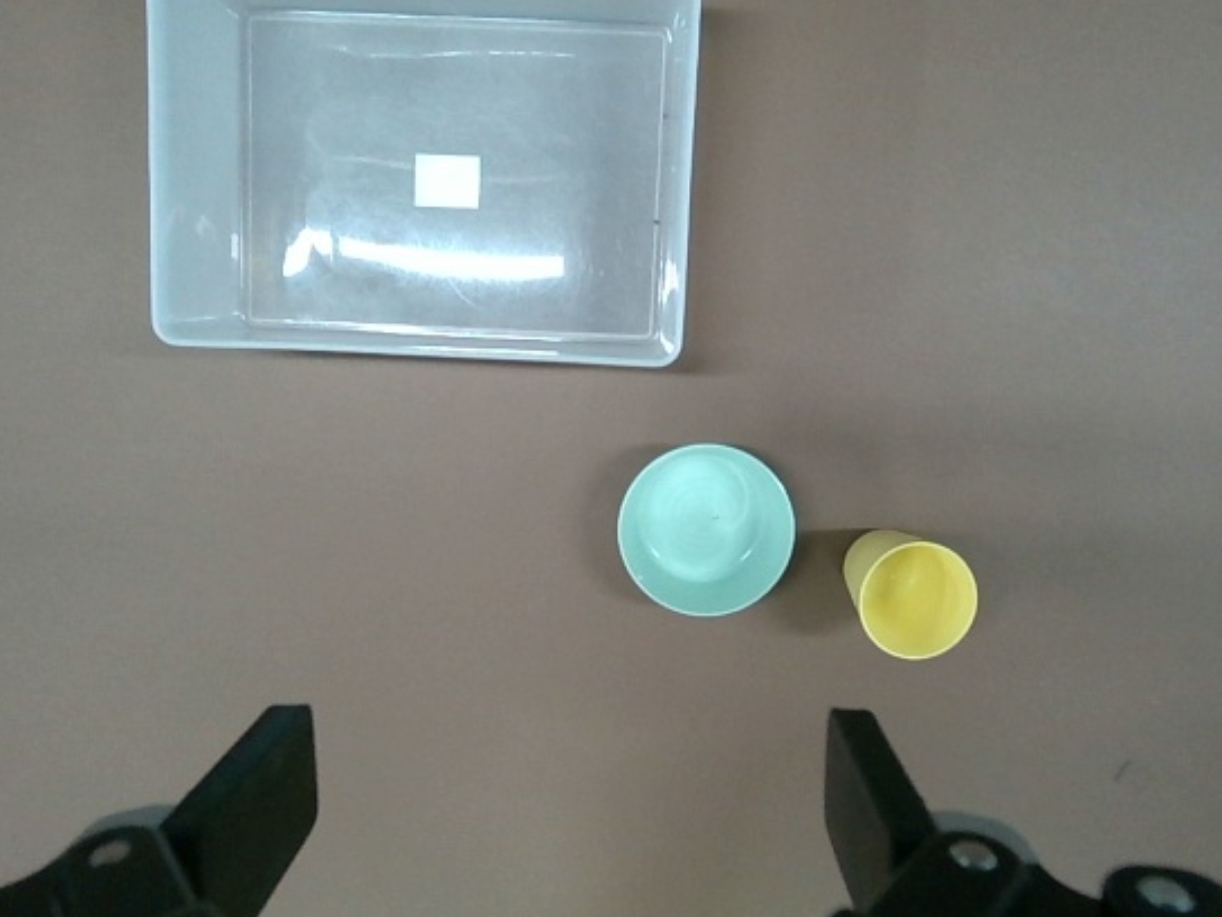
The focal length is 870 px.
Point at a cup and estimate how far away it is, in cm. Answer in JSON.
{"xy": [910, 585], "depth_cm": 60.9}
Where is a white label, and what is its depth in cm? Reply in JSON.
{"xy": [445, 180], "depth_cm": 60.7}
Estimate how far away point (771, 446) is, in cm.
62.8
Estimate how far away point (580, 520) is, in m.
0.635
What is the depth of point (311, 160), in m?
0.606
